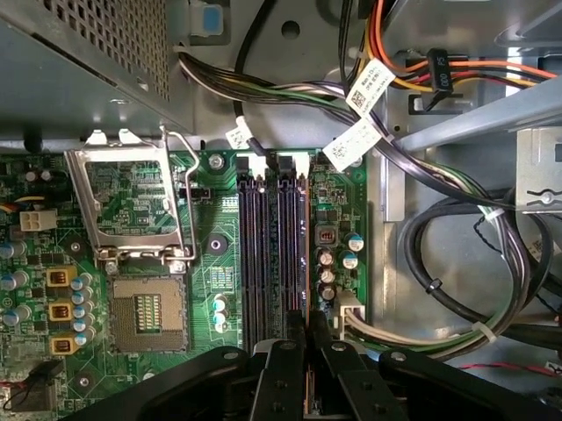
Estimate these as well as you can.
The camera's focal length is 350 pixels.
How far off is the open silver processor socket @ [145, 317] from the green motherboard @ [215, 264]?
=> 0.048 m
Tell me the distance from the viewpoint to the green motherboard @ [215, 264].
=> 0.186 m
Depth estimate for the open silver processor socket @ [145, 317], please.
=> 0.187 m
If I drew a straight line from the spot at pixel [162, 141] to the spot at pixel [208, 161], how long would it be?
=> 0.030 m
